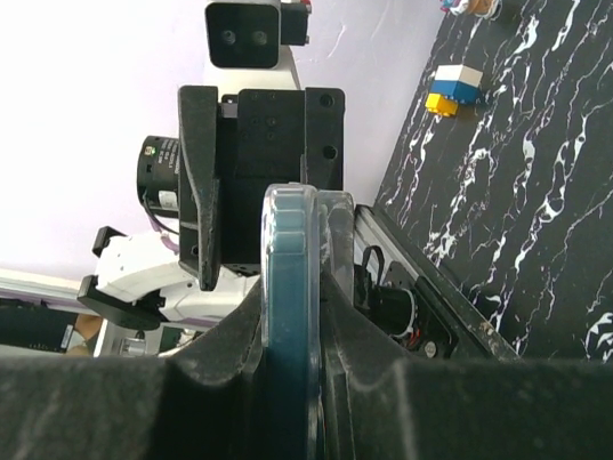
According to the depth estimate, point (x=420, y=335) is 57 cm from the camera.
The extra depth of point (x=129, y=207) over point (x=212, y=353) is 71 cm.
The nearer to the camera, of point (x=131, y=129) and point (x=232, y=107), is point (x=232, y=107).
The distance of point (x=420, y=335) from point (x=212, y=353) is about 53 cm.
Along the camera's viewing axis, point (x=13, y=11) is 64 cm out.
